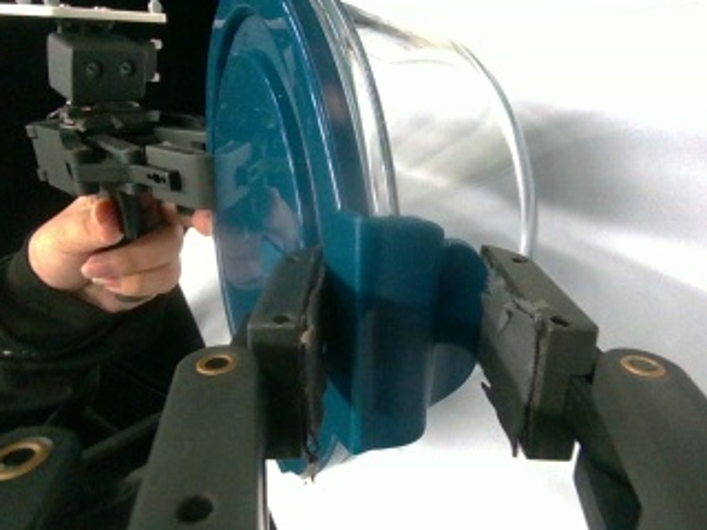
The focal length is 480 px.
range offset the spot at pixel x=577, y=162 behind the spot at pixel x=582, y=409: 4.6 inches.
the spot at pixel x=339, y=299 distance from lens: 3.6 inches.
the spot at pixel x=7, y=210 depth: 53.7 inches.
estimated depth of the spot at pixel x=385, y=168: 3.9 inches.
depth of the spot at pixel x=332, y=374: 3.8 inches.
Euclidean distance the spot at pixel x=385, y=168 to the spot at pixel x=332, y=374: 1.7 inches.
